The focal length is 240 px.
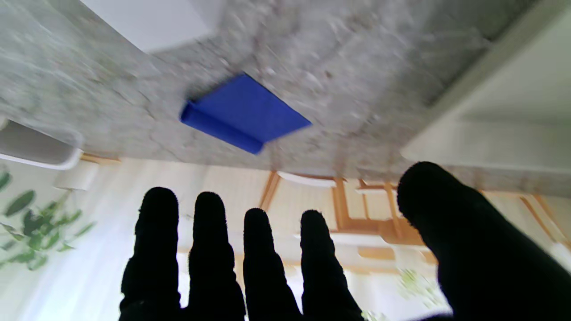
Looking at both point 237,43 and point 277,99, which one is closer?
point 237,43

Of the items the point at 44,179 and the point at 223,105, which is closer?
the point at 223,105

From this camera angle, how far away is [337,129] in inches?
11.59

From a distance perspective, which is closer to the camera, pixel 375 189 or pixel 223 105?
pixel 223 105

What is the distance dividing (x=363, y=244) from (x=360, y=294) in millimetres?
80

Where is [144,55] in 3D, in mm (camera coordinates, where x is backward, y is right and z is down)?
(-199, -111, -88)

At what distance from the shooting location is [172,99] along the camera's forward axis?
0.265m

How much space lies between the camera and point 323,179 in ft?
1.662

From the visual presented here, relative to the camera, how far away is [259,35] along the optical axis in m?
0.167

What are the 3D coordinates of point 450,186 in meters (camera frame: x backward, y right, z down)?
(-0.064, 0.045, 0.006)

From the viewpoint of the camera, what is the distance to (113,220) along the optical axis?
0.440 metres

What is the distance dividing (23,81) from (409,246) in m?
0.584

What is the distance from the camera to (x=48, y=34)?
18.5cm

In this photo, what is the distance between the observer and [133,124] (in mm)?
342

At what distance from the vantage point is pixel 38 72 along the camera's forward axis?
238mm

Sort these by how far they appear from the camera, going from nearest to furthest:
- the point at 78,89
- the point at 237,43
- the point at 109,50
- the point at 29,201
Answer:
the point at 237,43 → the point at 109,50 → the point at 78,89 → the point at 29,201

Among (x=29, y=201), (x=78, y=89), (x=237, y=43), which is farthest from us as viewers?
(x=29, y=201)

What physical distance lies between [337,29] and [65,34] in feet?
0.668

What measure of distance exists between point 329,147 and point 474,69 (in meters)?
0.196

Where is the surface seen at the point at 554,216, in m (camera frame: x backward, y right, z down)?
(-0.462, 0.533, 0.104)

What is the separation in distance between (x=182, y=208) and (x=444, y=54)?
444mm

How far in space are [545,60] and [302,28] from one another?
0.165 metres

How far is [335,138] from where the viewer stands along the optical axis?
31.8 centimetres
